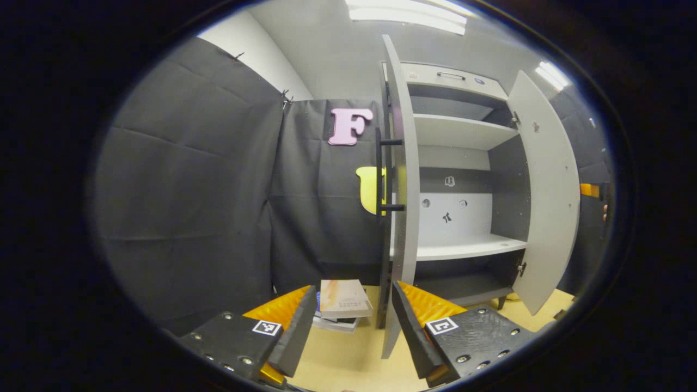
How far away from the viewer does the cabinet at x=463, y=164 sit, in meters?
0.67 m
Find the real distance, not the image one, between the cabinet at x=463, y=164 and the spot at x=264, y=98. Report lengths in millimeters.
1229 mm
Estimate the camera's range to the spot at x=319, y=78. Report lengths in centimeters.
205 cm
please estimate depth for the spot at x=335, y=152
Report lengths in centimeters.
99 cm
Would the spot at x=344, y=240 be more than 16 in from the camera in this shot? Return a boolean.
true
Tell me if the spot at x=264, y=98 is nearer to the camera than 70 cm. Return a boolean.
false
